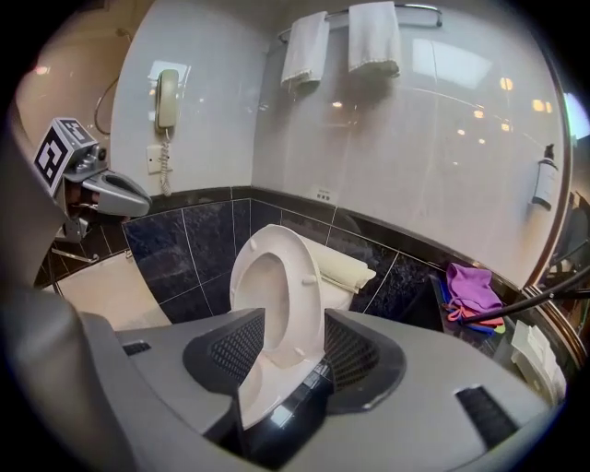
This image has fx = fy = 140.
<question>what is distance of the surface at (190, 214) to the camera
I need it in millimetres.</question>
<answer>The depth is 485 millimetres.</answer>
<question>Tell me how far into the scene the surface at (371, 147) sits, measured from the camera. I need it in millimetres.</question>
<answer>Somewhere near 320 millimetres.</answer>
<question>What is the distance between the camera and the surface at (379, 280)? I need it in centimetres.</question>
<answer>Looks like 42.1 centimetres.</answer>
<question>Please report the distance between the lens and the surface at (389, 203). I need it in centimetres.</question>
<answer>Roughly 34.2 centimetres.</answer>
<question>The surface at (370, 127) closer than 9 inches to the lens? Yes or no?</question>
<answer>No</answer>
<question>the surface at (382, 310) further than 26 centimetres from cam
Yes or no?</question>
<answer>Yes</answer>
